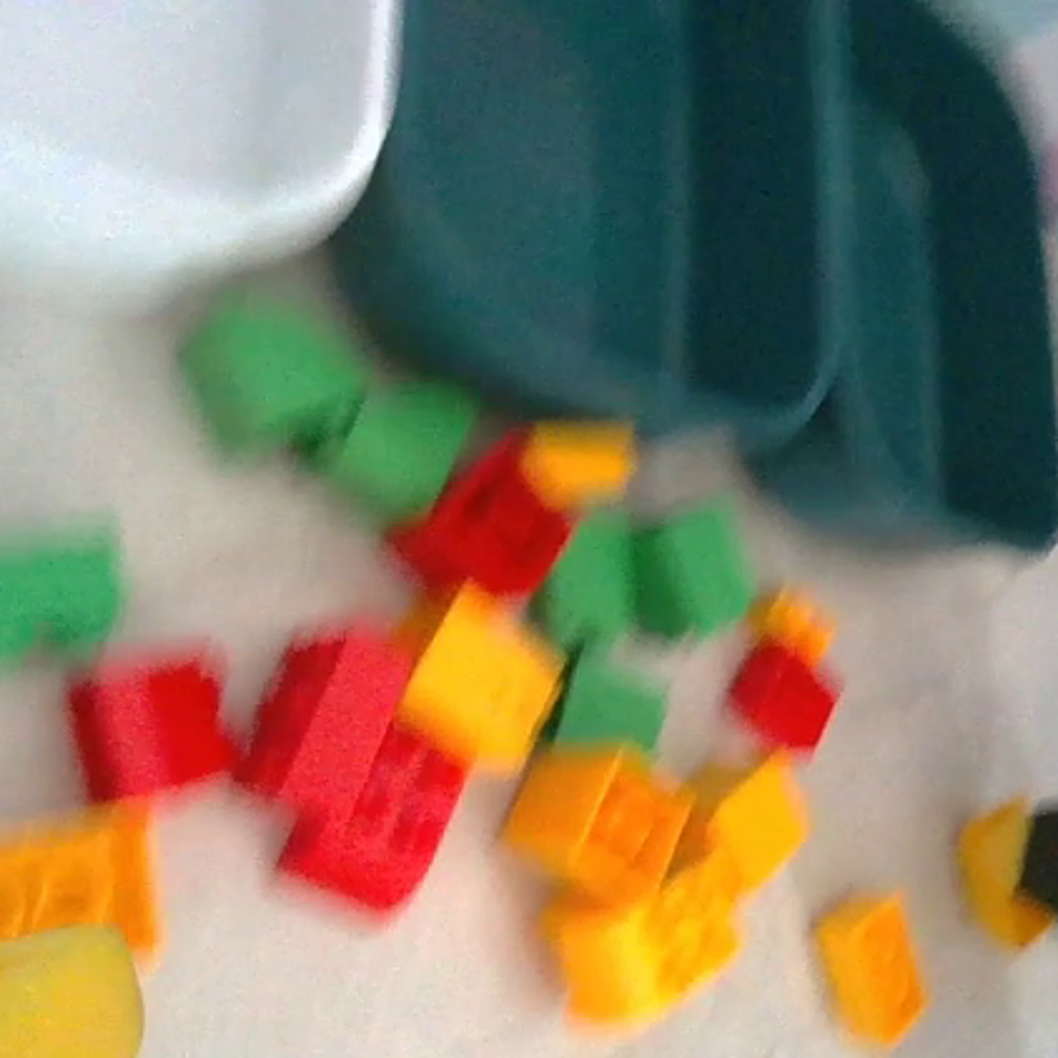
- If air were blown at the green brick at (693,575) from the outside inward toward the photo's middle, which way would the green brick at (693,575) be pushed, left or right?
- left
- Suppose a depth sensor's output is colored so far things are bright and near things are dark. Which of the green brick at (693,575) or the small green lego at (18,590) shows up brighter?
- the green brick
- To slide the green brick at (693,575) toward the yellow brick at (480,690), which way do I push it, right or left, from the camera's view?
- left
- If a cord tied at the lens exactly reached the green brick at (693,575), would it be too short for the small green lego at (18,590)?
- no
- Looking at a transparency of this image from its reverse side, is the small green lego at (18,590) to the right or left?
- right
